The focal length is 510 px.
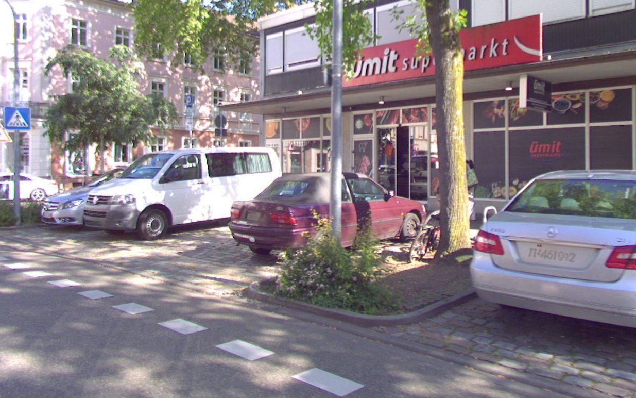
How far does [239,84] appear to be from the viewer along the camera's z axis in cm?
4142

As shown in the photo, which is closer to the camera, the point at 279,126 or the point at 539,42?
the point at 539,42

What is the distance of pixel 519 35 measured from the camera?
1094cm

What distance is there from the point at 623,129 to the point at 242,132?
109 feet

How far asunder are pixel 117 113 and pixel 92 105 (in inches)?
36.7

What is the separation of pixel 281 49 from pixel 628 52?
13066 mm

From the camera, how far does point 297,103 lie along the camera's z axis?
17669 millimetres

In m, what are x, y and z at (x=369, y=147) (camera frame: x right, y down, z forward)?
(1.72, -1.65, 16.90)

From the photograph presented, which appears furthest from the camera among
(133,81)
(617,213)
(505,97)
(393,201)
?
(133,81)

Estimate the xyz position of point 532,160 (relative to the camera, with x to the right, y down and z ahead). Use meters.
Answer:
(5.62, -0.97, 13.03)

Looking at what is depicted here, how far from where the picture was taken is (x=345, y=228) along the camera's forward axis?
849cm

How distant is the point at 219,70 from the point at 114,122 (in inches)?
985

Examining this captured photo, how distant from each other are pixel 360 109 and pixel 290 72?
3.83 metres

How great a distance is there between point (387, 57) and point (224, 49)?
23.9 meters

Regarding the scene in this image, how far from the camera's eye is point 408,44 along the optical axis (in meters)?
13.0

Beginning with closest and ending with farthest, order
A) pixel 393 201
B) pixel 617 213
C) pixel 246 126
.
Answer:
pixel 617 213
pixel 393 201
pixel 246 126

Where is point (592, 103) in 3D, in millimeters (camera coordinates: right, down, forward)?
(6661, -2221, 11862)

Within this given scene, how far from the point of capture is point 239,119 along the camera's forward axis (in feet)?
136

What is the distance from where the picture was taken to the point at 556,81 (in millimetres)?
12439

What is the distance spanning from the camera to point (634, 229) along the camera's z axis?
3903 millimetres

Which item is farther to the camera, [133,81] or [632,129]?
[133,81]

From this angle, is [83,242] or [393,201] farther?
[83,242]

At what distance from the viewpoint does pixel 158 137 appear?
1762cm
